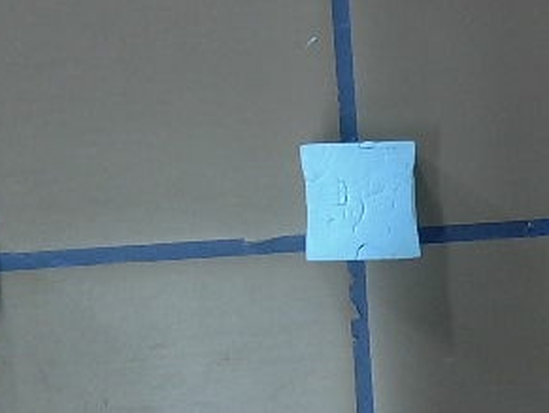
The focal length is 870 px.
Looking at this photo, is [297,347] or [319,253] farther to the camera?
[297,347]

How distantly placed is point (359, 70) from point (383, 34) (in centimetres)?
2.4

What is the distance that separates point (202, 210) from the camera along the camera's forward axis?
513mm

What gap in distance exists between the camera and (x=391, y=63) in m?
0.501

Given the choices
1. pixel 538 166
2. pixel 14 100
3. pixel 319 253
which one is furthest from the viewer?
pixel 14 100

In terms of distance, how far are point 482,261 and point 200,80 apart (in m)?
0.191

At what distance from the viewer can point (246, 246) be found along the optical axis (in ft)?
1.675

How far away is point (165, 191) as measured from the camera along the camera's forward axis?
0.516 meters

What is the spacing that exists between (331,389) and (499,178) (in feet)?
0.514

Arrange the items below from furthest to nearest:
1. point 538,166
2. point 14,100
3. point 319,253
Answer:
point 14,100
point 538,166
point 319,253

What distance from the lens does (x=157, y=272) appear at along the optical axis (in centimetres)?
51.6

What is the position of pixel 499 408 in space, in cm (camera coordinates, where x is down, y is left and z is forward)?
(11.8, -13.1, 49.5)

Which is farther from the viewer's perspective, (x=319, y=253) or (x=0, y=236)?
(x=0, y=236)

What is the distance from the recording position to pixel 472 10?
0.496 meters

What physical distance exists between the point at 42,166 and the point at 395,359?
231mm

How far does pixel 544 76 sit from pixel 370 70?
9.9 centimetres

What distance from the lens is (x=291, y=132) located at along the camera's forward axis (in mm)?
507

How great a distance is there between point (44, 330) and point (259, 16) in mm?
220

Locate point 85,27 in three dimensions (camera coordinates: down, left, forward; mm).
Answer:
(-101, 105, 520)

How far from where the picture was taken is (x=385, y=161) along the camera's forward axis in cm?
44.2

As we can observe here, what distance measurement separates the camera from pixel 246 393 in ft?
1.677

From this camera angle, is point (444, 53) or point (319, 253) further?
point (444, 53)

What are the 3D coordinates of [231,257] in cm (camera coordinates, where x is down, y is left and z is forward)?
(3.0, 2.5, 51.2)
